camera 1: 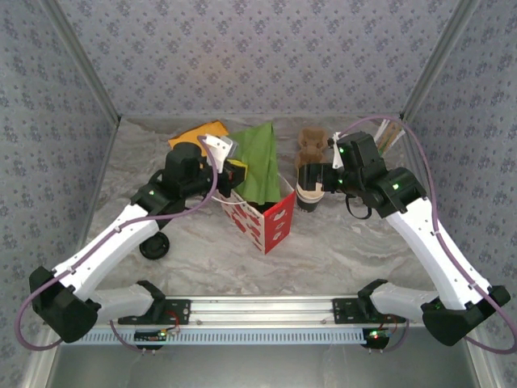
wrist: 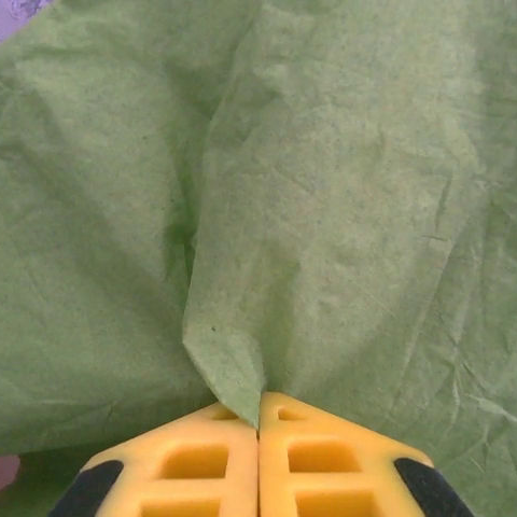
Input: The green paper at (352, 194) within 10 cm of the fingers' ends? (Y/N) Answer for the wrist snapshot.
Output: Y
